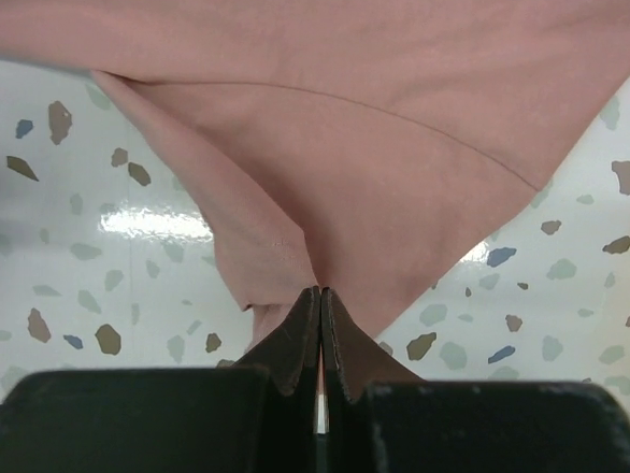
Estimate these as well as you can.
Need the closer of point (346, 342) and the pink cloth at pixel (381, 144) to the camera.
point (346, 342)
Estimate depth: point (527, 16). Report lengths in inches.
7.5 inches
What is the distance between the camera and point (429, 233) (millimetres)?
214 millimetres
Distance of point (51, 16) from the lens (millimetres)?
194 millimetres
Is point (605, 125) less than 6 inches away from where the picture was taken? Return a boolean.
false
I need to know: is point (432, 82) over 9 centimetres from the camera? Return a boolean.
true
